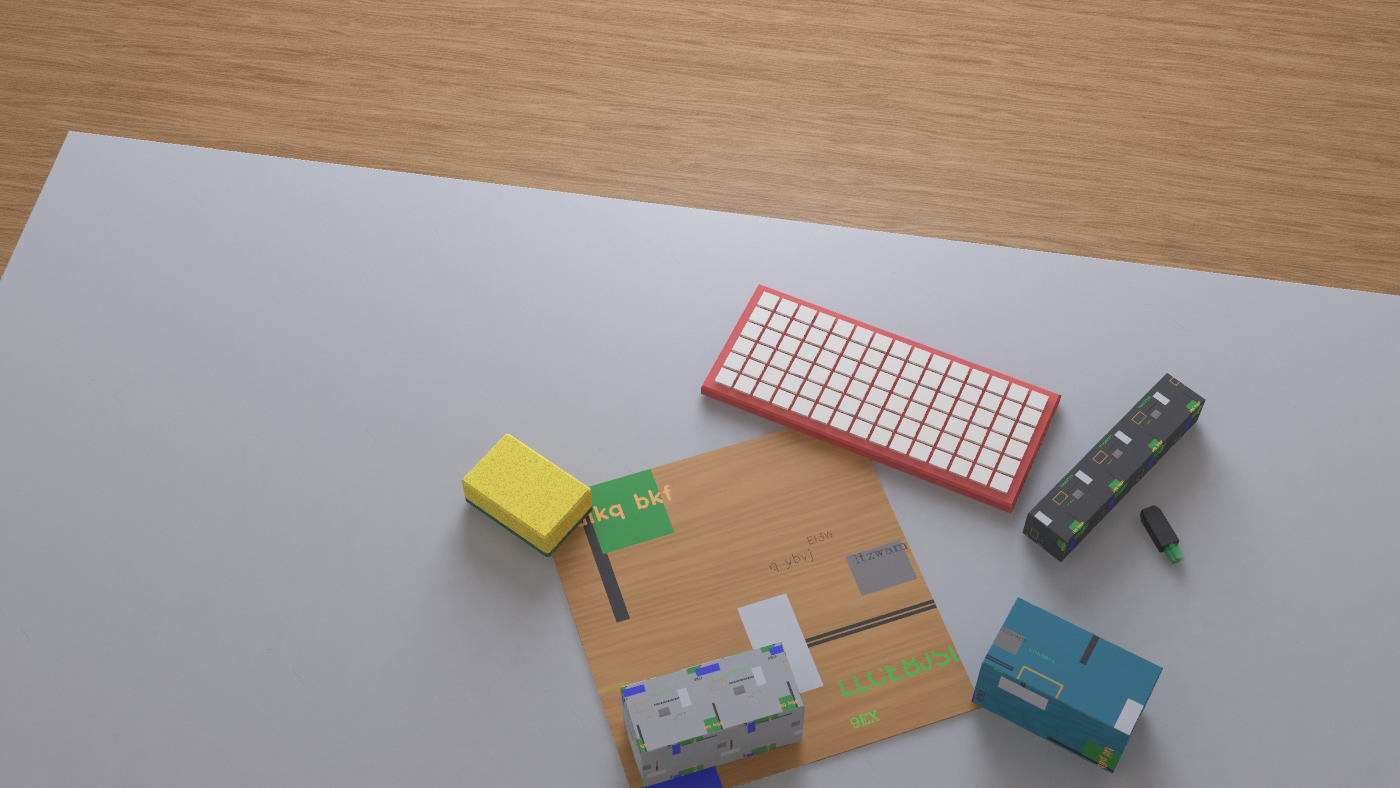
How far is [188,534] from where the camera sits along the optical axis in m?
1.646

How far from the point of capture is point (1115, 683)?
1477mm

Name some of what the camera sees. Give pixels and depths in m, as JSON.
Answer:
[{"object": "keyboard", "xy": [883, 397], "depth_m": 1.700}]

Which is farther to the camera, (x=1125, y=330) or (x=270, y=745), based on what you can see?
(x=1125, y=330)

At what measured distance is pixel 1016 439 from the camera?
66.04 inches

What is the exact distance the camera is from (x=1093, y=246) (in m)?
2.898

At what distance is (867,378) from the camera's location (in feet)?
5.616

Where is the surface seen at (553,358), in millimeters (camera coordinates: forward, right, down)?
(1747, -136, -33)

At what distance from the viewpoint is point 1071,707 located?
1467mm

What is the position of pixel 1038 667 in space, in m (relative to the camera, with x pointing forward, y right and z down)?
(1.485, 0.268, 0.216)

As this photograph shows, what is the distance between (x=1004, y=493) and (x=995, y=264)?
0.264m

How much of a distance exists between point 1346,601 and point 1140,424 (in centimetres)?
22.8

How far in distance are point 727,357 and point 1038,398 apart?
0.285 metres

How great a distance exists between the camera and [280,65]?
3118 millimetres

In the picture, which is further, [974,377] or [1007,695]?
[974,377]

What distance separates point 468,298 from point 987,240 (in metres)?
1.311

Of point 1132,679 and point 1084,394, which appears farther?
point 1084,394

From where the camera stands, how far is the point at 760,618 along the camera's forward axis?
159.5cm
